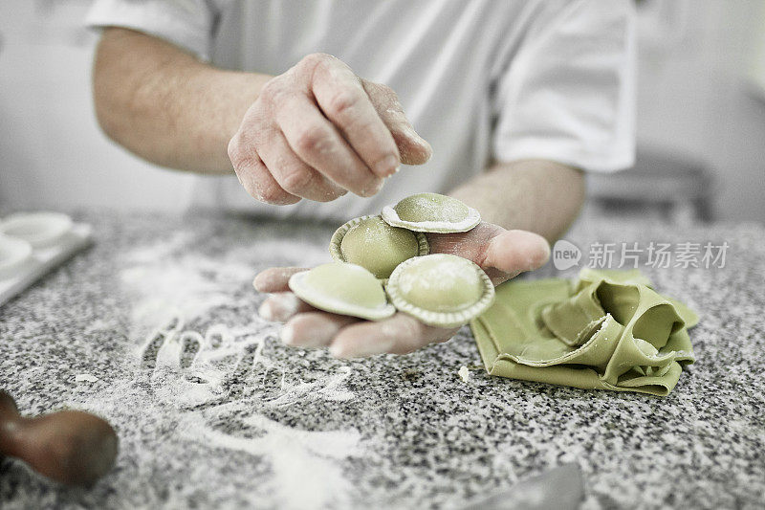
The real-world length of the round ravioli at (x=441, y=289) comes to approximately 69 mm.
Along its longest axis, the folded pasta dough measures 160 mm.
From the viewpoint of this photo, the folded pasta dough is 535 mm away.
